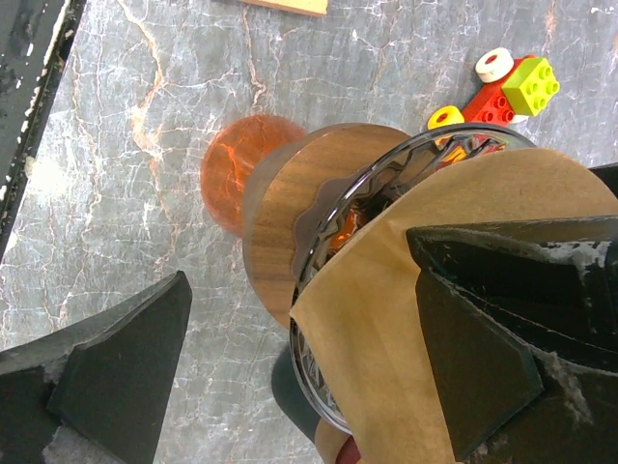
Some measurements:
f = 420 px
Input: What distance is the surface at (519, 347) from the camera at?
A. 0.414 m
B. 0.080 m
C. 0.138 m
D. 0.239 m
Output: B. 0.080 m
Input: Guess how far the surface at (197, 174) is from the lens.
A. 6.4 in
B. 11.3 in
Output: B. 11.3 in
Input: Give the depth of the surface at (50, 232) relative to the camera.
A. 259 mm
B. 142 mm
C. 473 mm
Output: A. 259 mm
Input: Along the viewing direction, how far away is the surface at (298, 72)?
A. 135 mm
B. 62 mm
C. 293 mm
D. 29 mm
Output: C. 293 mm
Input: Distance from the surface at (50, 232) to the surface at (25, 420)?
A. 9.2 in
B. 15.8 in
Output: A. 9.2 in
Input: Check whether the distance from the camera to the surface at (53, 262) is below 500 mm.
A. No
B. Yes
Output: B. Yes
